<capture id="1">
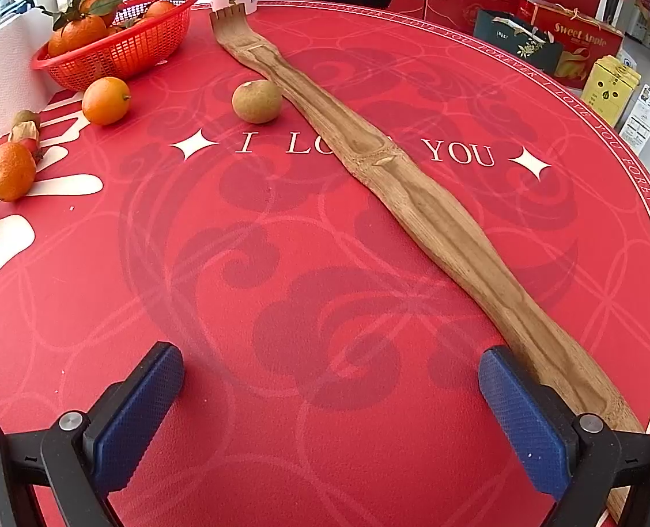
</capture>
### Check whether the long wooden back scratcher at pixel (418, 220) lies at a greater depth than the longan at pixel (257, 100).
No

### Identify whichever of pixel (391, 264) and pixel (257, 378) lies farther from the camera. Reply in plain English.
Pixel (391, 264) is farther.

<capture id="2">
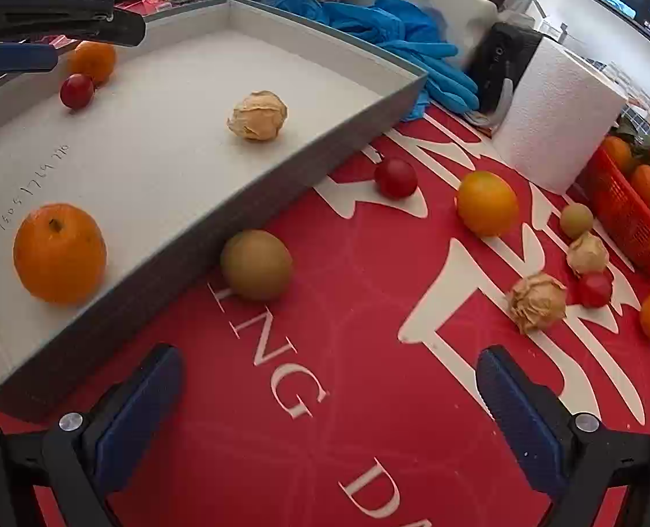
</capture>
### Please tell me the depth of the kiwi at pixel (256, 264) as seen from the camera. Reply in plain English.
I'd say 11.9 centimetres.

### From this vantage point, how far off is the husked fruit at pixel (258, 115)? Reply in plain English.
About 16.6 centimetres from the camera.

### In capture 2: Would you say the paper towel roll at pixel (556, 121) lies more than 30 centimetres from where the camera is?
No

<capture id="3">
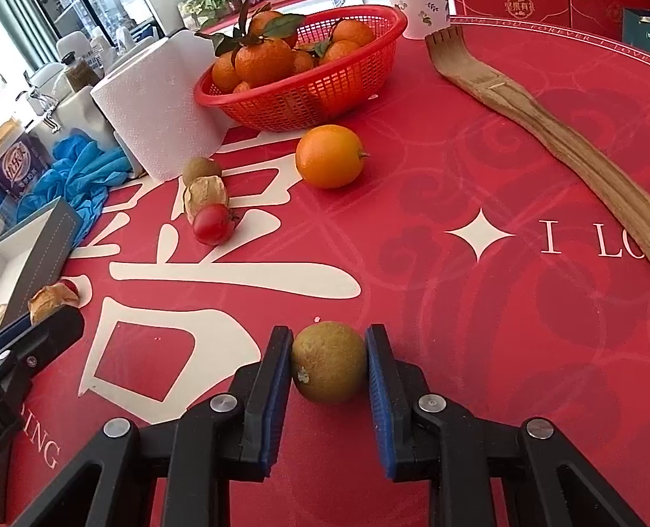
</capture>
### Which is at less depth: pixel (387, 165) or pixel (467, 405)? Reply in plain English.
It looks like pixel (467, 405) is nearer.

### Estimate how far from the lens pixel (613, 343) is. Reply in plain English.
9.5 centimetres or so.

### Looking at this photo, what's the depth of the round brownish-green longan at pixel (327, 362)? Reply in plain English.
10.1 centimetres from the camera.

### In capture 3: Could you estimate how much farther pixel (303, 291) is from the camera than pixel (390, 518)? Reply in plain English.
6.5 centimetres.

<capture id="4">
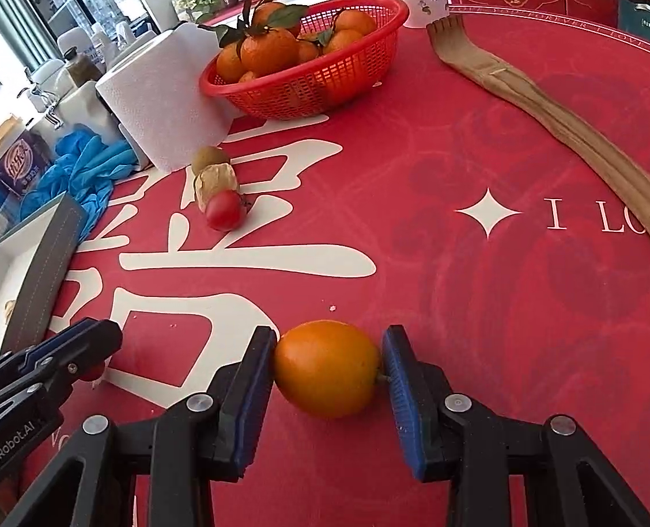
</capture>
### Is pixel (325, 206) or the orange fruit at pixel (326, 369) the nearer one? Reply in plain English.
The orange fruit at pixel (326, 369), it seems.

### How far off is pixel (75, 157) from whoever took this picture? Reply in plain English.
It's roughly 31.1 centimetres from the lens.

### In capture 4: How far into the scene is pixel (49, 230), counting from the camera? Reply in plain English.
Around 23.2 centimetres.

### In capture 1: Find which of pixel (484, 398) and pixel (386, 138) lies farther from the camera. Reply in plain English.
My answer is pixel (386, 138).

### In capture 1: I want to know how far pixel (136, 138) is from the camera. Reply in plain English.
Maybe 18.9 centimetres.

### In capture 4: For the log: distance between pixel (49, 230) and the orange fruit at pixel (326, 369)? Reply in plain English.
I get 27.4 centimetres.

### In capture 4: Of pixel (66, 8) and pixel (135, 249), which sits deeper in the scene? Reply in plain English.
Pixel (66, 8) is further away.

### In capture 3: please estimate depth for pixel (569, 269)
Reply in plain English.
The camera is 11.9 centimetres from pixel (569, 269).

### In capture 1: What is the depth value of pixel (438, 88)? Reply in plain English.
Roughly 21.6 centimetres.

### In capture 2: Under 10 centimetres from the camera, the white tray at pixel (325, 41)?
No

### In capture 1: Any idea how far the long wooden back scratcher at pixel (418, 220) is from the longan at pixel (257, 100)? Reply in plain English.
About 10.6 centimetres, straight-line.

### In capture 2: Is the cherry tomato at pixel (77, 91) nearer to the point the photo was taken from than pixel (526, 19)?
Yes

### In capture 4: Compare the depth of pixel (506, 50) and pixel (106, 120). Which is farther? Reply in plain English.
Pixel (106, 120) is more distant.

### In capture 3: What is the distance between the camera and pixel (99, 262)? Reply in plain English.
Close to 23.5 centimetres.

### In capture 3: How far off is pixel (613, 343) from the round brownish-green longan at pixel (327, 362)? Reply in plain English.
It's about 10.4 centimetres.

